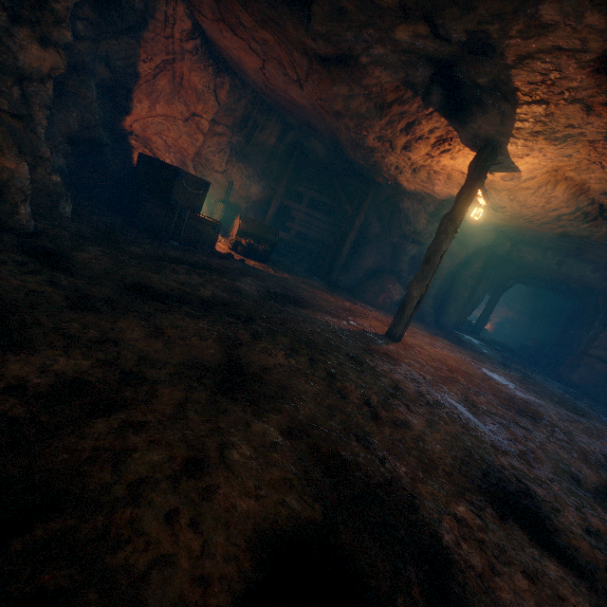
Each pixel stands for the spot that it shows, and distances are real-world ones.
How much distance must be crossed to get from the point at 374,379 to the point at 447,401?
1.35 meters

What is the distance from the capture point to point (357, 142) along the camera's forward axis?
8.62 metres

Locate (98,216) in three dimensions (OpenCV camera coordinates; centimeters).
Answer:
(-461, -195, 682)

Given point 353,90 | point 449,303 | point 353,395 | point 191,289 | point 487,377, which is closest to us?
point 353,395

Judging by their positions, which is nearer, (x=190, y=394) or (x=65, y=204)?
(x=190, y=394)

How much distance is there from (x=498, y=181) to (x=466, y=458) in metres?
8.55

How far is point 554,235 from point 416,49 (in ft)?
28.0

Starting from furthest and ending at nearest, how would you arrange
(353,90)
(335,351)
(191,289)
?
(353,90), (191,289), (335,351)

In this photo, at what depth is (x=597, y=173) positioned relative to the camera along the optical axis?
22.6 ft

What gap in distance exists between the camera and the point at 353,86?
6227 millimetres

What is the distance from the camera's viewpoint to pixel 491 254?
50.6ft

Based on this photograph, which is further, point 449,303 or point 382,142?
point 449,303

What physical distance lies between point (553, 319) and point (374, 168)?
19843mm

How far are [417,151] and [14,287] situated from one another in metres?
8.70

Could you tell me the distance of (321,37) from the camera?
5.11 metres

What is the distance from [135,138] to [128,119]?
53 cm

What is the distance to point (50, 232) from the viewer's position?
456cm

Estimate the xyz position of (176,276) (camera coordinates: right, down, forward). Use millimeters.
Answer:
(-1990, -425, 4770)

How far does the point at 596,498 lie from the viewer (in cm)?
369

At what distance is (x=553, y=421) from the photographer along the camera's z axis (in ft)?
19.6

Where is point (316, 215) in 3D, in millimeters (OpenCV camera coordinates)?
(540, -3699, 12797)

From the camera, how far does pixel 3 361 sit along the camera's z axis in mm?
1897

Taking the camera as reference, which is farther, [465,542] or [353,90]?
[353,90]
